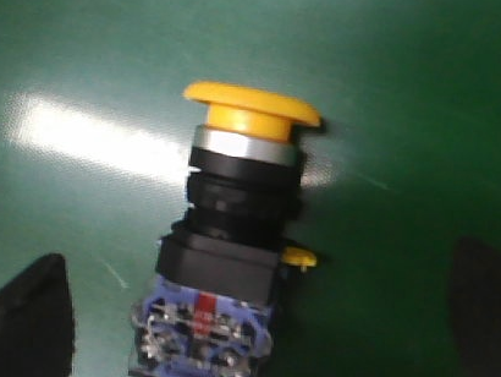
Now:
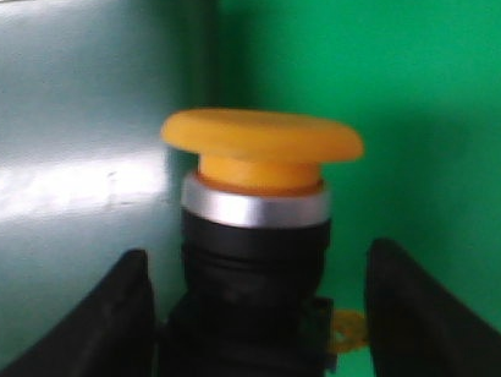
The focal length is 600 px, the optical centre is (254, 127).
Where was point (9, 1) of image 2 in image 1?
out of view
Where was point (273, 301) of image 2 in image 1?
moved
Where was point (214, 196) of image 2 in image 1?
moved
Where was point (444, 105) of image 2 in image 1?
out of view
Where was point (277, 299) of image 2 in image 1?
moved
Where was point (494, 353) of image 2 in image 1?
on the gripper
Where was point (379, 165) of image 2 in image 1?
out of view
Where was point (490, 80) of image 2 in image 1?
out of view
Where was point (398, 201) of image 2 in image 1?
out of view
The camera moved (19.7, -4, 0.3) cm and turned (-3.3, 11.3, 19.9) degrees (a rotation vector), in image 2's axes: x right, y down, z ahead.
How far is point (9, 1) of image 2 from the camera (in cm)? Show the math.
In image 1: out of view, so can't triangulate
Depth by eye ~ 18.6 cm
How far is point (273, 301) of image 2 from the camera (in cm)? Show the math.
In image 1: it moved, so can't triangulate
Depth by eye ~ 10.1 cm
